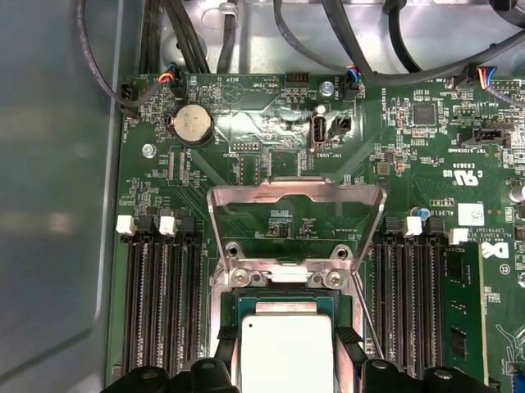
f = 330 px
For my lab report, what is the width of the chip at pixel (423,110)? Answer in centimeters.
about 1.1 cm
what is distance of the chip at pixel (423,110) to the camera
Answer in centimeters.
about 17.1 cm
